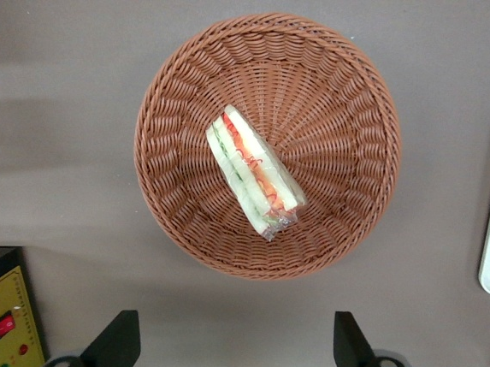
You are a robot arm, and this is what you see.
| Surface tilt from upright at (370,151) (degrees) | 25° |
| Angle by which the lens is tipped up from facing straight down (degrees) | 15° |
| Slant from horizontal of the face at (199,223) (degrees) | 61° |
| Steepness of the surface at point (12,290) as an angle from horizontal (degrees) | 88° |
